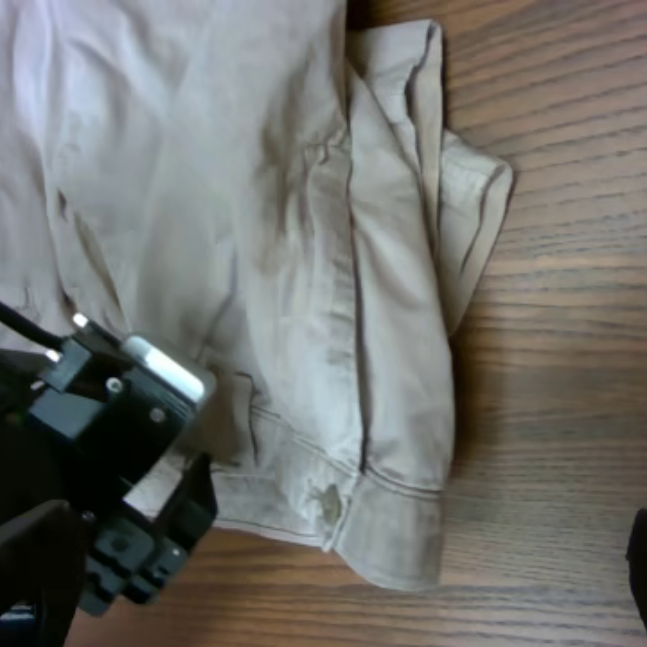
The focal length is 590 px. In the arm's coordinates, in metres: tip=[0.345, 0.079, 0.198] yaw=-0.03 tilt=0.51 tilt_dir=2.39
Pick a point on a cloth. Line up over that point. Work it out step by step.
Cloth: pixel (259, 207)
Spot straight below the gripper: (522, 354)
Offset right in the picture ~ -0.124 m
Offset up in the picture ~ 0.071 m
Picture right, in the arm's axes = (cos(yaw), sin(yaw)) = (cos(-0.03), sin(-0.03)) = (1.000, -0.030)
Picture up, in the arm's axes = (-sin(yaw), cos(yaw)) = (0.030, 1.000)
Move = offset right * picture right + offset up * picture up = -0.124 * (1.000, -0.030) + 0.071 * (0.030, 1.000) = (-0.122, 0.075) m
New position = tip + move = (0.345, 0.079) + (-0.122, 0.075) = (0.223, 0.154) m
Distance to move = sqrt((-0.122)**2 + 0.075**2) = 0.143 m
Lined up already (within 0.02 m)? 0.143 >= 0.02, so no
